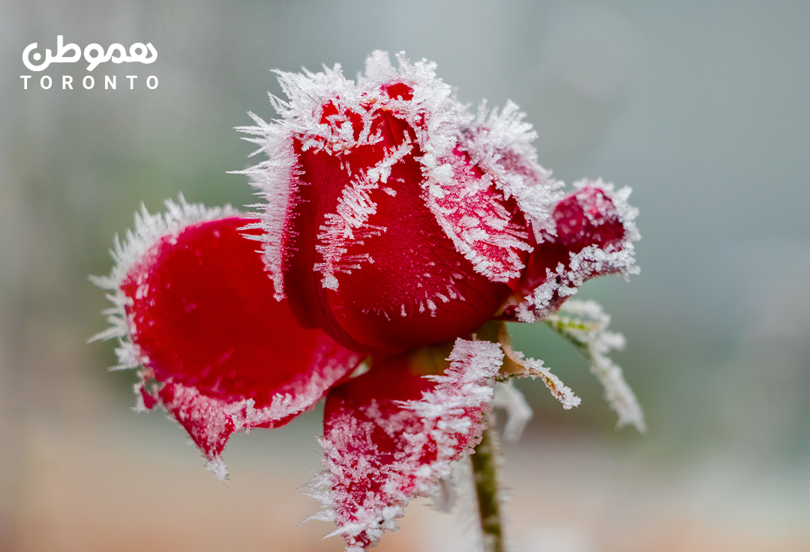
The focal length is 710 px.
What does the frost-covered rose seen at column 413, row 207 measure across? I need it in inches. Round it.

I'd say 2 inches.

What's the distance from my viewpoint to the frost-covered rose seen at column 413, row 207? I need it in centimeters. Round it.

10 centimeters.

